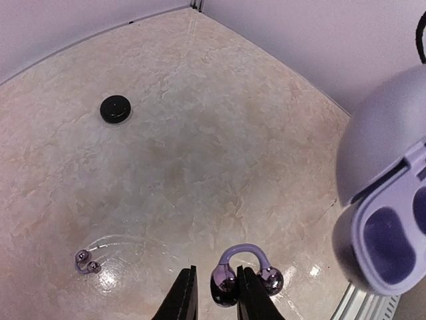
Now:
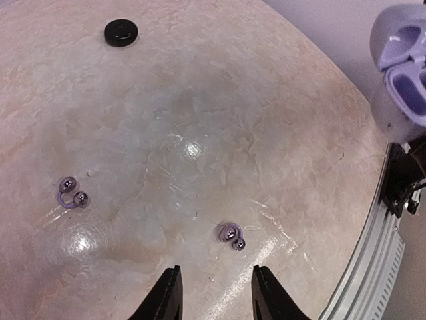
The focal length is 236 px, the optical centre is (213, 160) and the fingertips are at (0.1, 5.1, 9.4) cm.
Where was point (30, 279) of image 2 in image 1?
out of view
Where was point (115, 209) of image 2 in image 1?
[121, 274]
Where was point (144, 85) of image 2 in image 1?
[139, 162]
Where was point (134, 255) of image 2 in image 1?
[139, 309]
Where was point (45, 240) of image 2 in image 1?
[68, 297]
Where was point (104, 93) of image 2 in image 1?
[106, 171]
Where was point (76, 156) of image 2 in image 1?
[87, 230]
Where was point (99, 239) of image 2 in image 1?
[110, 297]
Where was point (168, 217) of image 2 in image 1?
[164, 279]
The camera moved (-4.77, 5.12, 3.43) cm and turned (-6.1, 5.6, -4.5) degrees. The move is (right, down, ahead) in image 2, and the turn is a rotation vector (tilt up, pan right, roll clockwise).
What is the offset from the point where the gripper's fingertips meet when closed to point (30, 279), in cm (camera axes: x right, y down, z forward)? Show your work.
Match in image 1: out of view, so can't triangulate
Depth by eye ≈ 14.7 cm
Right of the camera ≈ -16.4 cm
Down from the camera ≈ 10.7 cm
From the fingertips = (right, down, depth) - fingertips = (-16.4, 10.7, 14.7) - (0.1, 5.1, 9.4) = (-16.5, 5.6, 5.3) cm
Between the fingers? no
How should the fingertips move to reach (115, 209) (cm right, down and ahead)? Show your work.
Match in image 1: (121, 274)
Lens distortion: too large to triangulate
Depth by eye ≈ 20.4 cm
Right of the camera ≈ -9.2 cm
Down from the camera ≈ 4.6 cm
From the fingertips = (right, down, depth) - fingertips = (-9.2, 4.6, 20.4) - (0.1, 5.1, 9.4) = (-9.3, -0.5, 11.0) cm
Between the fingers? no
